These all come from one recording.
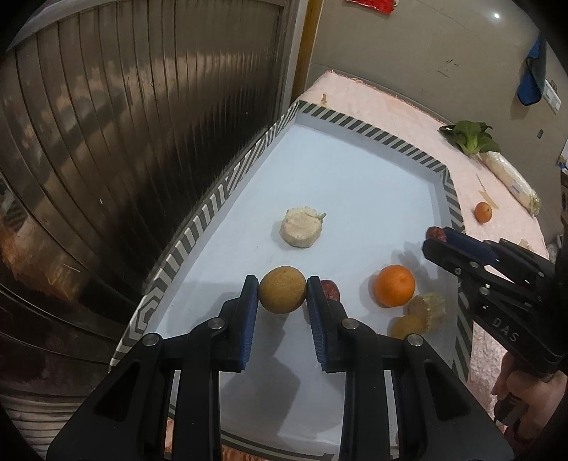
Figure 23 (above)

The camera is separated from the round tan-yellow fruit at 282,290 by 0.11 metres.
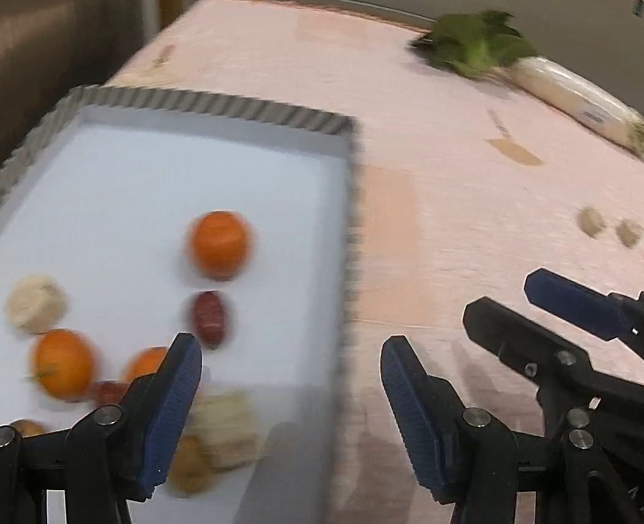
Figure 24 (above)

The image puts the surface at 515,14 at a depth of 0.61 metres.
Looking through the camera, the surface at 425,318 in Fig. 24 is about 0.21 metres away.
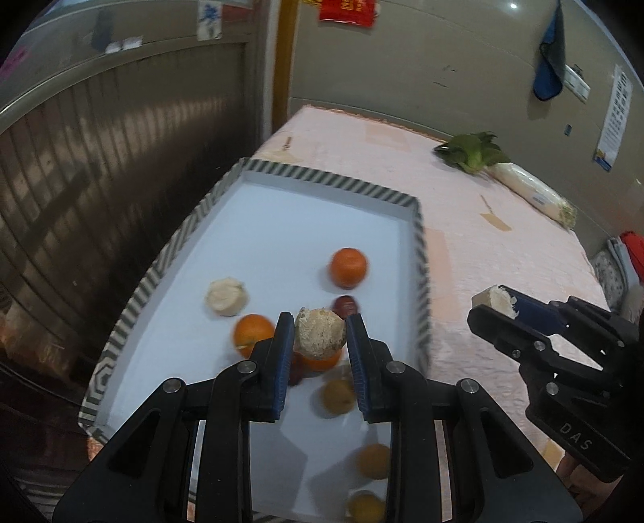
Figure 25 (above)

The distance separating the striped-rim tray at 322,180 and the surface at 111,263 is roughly 0.32 metres.
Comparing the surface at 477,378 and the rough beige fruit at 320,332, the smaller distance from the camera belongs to the rough beige fruit at 320,332.
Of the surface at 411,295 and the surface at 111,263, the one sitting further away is the surface at 111,263.
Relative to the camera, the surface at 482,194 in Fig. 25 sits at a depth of 0.41 metres.
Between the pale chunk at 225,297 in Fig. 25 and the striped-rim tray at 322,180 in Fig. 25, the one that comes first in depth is the pale chunk.
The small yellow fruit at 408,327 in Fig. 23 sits 0.12 metres from the camera.
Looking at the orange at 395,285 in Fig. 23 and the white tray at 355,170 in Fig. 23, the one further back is the white tray.
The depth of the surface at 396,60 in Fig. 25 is 0.53 metres.
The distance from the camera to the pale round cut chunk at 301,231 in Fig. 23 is 0.16 metres.
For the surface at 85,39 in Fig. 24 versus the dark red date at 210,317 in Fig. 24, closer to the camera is the dark red date at 210,317 in Fig. 24.
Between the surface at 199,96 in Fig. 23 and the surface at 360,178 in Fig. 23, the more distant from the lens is the surface at 199,96 in Fig. 23.
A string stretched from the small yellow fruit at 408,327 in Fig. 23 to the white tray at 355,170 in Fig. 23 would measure 0.18 metres.
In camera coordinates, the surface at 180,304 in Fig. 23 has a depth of 0.13 metres.
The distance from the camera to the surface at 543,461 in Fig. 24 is 0.07 metres.
